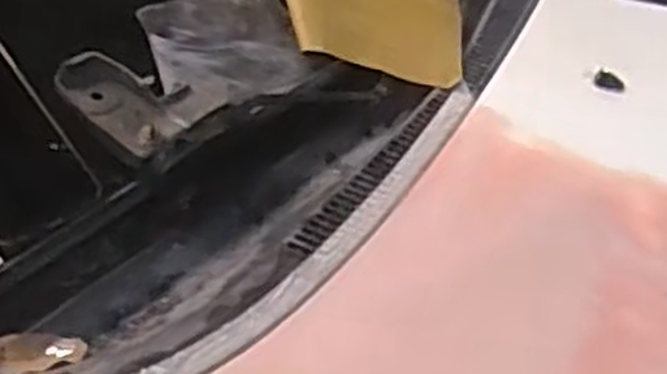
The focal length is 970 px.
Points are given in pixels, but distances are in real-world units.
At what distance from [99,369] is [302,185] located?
0.721 feet

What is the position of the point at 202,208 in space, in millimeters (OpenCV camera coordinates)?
(-89, 14, 654)

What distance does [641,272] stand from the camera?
619mm

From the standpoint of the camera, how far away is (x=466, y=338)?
1.879 feet

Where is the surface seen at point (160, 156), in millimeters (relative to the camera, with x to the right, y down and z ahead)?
(-114, -20, 635)

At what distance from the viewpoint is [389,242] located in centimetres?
63.0

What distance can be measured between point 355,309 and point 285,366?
60 mm

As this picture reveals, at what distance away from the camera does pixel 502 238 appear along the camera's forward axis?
2.061 ft

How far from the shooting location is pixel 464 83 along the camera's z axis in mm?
771

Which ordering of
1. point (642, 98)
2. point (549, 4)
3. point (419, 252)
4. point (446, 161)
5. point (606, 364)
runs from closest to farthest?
1. point (606, 364)
2. point (419, 252)
3. point (446, 161)
4. point (642, 98)
5. point (549, 4)

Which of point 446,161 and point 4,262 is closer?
point 4,262

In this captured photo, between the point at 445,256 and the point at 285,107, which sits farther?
the point at 285,107

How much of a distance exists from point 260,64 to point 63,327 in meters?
0.278

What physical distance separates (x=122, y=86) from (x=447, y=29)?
281 mm

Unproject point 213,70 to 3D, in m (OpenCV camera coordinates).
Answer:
(-0.092, -0.089, 0.736)

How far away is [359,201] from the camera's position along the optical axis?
2.168 ft

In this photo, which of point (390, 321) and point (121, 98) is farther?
point (121, 98)

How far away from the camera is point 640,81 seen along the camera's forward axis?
79.1 cm

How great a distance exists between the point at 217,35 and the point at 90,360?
0.303m

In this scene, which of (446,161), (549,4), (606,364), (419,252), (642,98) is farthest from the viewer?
(549,4)

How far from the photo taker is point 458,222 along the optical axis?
640 millimetres

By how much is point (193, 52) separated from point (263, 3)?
0.287 feet

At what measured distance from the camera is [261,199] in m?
0.678
